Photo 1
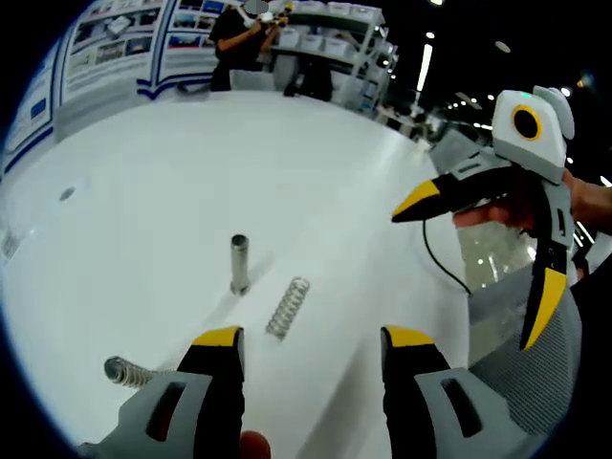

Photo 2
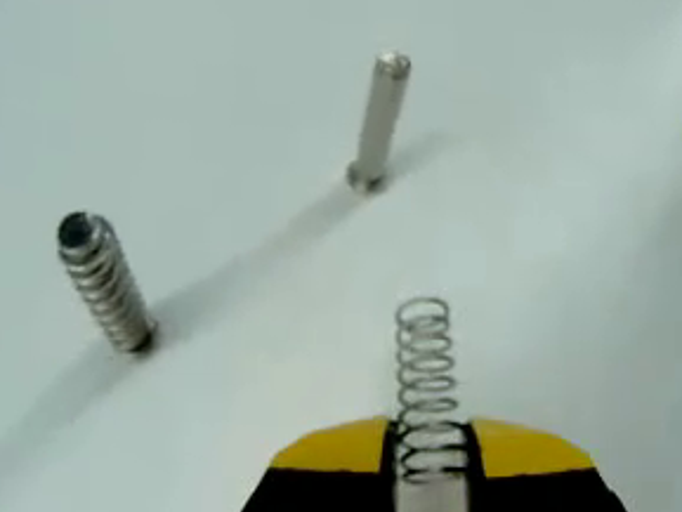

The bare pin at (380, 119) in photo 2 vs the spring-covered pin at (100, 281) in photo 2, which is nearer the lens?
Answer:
The spring-covered pin.
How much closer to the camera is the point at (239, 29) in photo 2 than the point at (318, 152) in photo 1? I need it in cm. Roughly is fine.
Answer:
17 centimeters.
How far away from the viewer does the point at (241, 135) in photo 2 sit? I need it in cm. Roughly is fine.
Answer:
21 centimeters.
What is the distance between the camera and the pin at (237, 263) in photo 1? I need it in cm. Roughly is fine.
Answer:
13 centimeters.
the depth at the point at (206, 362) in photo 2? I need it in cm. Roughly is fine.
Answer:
15 centimeters.
